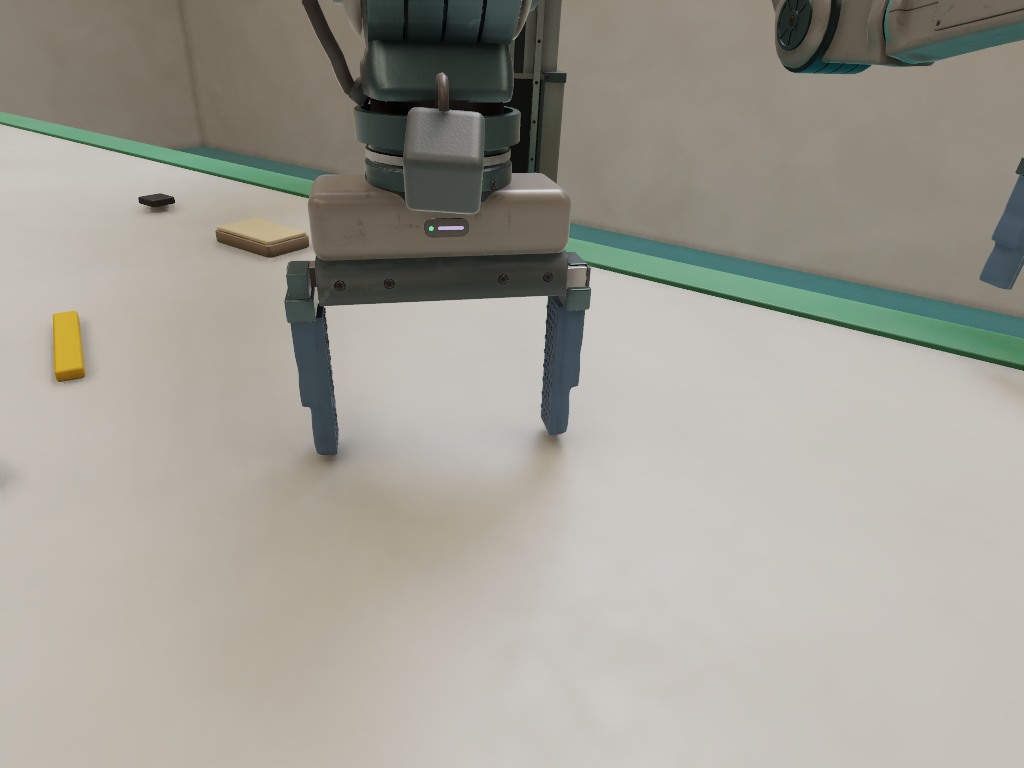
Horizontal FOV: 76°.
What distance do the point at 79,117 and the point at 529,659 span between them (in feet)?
18.543

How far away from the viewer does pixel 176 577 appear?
10.40 inches

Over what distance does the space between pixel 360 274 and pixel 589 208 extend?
3613 mm

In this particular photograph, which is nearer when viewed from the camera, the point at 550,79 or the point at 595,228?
the point at 550,79

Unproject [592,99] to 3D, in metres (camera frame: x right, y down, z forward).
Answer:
(0.425, -1.501, 3.488)

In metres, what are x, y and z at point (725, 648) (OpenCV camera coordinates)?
(0.080, 0.099, 0.247)

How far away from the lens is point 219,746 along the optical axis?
0.204 m

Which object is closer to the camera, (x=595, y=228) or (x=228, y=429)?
(x=228, y=429)

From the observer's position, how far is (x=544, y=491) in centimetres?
32.5

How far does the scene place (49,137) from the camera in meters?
1.105

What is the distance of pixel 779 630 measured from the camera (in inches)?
10.06

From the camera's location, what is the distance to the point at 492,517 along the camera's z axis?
306 millimetres

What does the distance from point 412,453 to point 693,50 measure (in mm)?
3344

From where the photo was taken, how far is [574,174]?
3.705 metres

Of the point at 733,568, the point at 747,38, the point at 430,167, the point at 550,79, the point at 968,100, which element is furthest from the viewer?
the point at 747,38

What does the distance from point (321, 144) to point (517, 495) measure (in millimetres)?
4898

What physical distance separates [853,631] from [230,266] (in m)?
0.546

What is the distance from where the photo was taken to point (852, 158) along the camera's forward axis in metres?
2.939

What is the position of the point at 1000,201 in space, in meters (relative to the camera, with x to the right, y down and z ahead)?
(2.001, -0.748, 2.709)

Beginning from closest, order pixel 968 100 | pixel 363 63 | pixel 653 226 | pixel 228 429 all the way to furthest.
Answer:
pixel 363 63 < pixel 228 429 < pixel 968 100 < pixel 653 226

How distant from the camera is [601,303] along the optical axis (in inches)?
21.83

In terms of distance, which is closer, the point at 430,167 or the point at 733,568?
the point at 430,167

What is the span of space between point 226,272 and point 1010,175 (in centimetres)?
315.8
